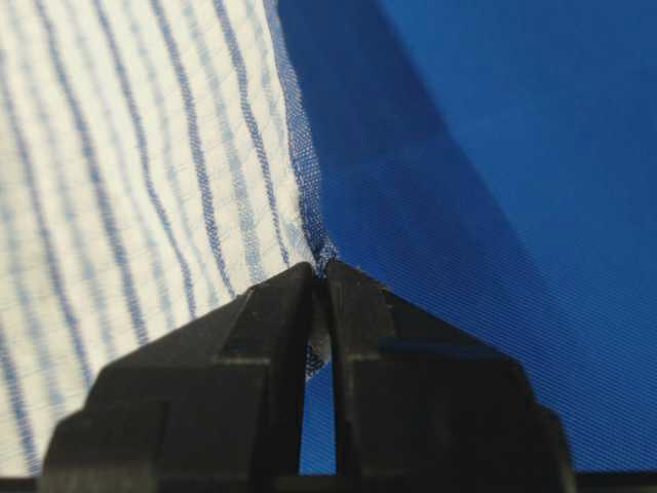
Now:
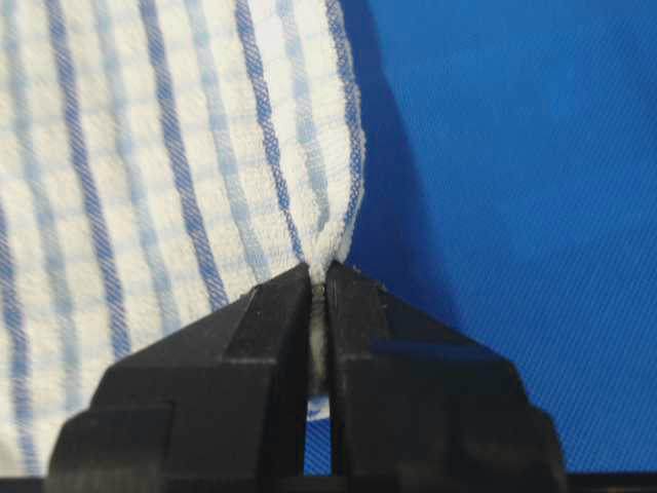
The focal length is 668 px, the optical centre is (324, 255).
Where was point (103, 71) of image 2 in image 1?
out of view
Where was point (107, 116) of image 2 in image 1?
out of view
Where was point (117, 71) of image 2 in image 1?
out of view
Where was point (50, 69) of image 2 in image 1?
out of view
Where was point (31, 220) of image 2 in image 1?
out of view
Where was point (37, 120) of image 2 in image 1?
out of view
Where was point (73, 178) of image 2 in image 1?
out of view
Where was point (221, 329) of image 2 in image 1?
on the gripper
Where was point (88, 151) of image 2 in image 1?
out of view
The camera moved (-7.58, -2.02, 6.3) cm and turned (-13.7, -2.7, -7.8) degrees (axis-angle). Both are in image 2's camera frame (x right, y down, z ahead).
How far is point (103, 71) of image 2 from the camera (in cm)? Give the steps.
Same point in image 1: out of view, so can't triangulate
Estimated depth ~ 18.8 cm
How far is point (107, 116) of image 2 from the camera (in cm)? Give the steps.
Same point in image 1: out of view, so can't triangulate
Estimated depth ~ 18.6 cm
